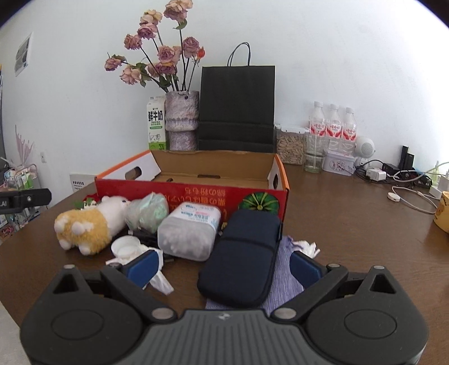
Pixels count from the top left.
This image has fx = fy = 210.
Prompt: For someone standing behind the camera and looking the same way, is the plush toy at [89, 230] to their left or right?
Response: left

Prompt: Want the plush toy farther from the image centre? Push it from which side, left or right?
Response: right

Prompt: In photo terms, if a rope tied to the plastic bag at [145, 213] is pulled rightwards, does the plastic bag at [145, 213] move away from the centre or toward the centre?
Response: toward the centre

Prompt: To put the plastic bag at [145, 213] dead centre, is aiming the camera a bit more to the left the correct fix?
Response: yes

